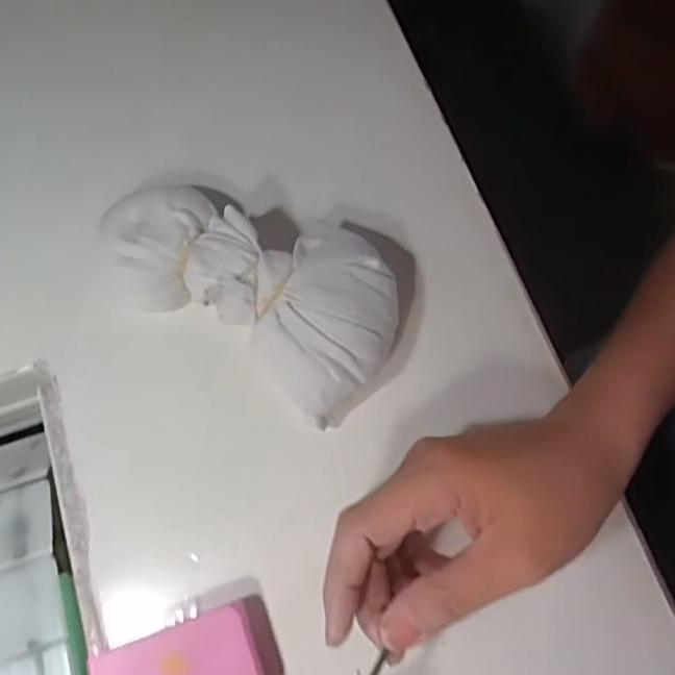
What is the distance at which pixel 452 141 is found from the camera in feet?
1.215

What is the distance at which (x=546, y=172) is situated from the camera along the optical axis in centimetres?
110.2

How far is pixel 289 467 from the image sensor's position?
31.7 centimetres

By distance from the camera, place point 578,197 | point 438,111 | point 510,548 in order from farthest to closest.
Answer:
point 578,197 → point 438,111 → point 510,548

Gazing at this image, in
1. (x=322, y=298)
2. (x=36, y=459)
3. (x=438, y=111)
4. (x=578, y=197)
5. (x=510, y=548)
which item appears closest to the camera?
(x=510, y=548)

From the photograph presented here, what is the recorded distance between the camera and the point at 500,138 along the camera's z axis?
1079 millimetres

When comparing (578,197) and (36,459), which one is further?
(578,197)

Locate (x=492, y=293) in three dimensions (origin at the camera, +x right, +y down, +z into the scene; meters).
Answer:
(0.081, -0.023, 0.336)

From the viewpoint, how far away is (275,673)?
0.289m

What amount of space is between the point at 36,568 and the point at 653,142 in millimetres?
1103

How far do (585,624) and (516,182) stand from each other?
0.934 m

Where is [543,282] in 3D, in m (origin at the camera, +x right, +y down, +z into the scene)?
(0.387, -0.103, 1.200)

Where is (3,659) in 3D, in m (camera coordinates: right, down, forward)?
(-0.150, 0.144, 0.286)

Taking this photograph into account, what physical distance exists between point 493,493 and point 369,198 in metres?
0.188

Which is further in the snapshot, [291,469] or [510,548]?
[291,469]

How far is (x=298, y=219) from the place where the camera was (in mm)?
360

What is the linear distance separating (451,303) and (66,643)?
9.64 inches

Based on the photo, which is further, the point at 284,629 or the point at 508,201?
the point at 508,201

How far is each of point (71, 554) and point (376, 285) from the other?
0.196 metres

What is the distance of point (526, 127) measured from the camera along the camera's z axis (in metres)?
1.065

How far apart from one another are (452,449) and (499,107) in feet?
3.075

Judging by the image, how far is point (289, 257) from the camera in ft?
0.996

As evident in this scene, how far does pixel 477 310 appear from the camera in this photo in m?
0.334
